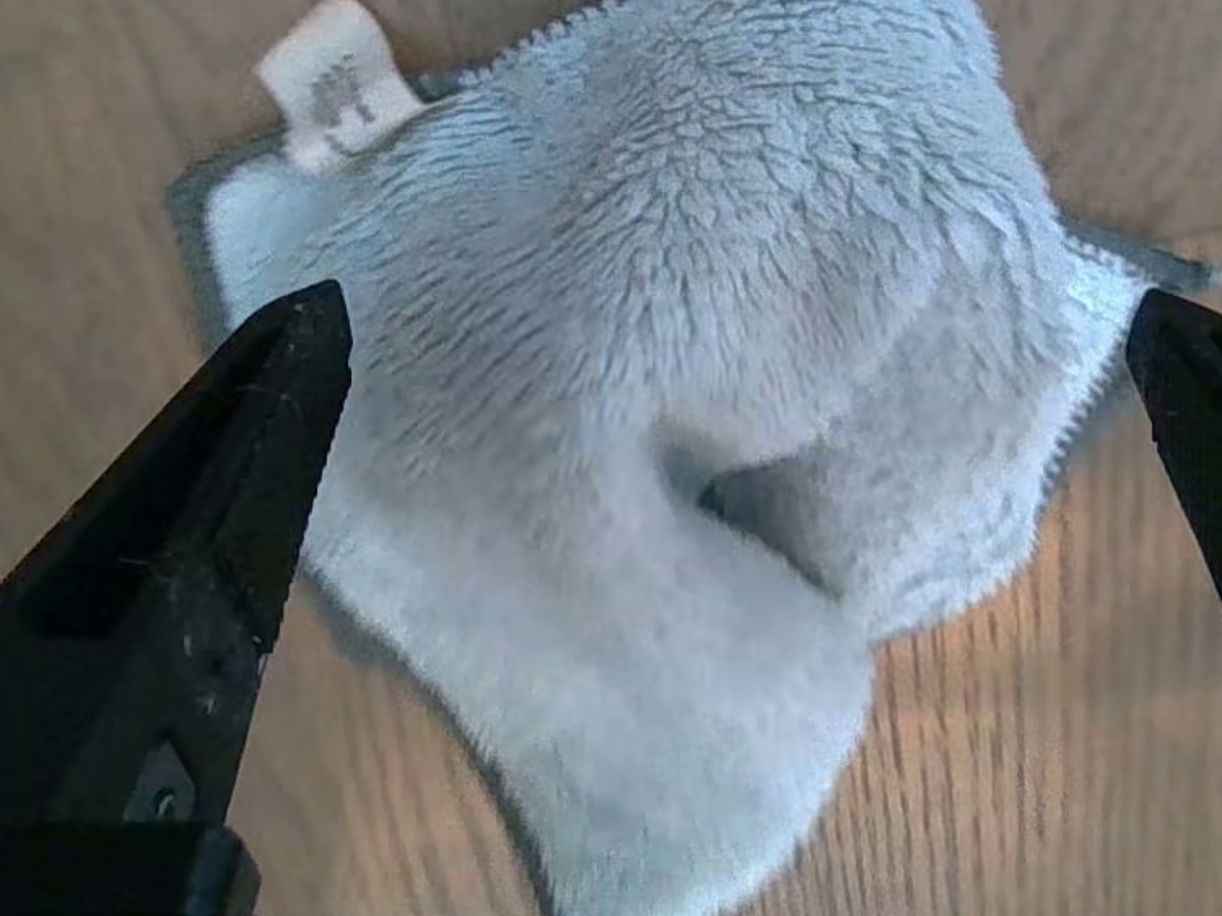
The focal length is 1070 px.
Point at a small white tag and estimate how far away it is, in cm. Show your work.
Location: (337, 80)
Opposite edges: (296, 26), (365, 145)
Apparent size = √((365 − 296)² + (145 − 26)²) = 138 px
Physical size ≈ 1.9 cm
Depth = focal length × physical size ÷ apparent size = 1070 × 1.9 ÷ 138 = 14.7 cm
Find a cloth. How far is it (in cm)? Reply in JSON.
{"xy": [685, 314], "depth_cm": 13.7}
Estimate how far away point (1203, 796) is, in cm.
24.0
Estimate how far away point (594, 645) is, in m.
0.145
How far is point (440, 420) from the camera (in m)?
0.142
